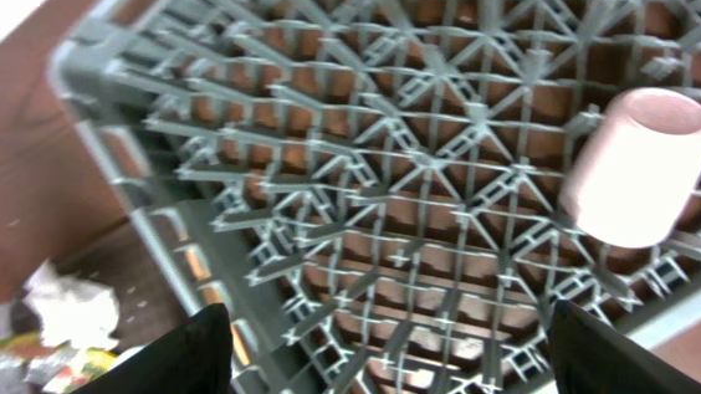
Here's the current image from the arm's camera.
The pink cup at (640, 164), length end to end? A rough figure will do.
approx. 4 inches
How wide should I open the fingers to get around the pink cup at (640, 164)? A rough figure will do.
approx. 3 inches
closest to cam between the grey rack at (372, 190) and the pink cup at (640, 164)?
the pink cup
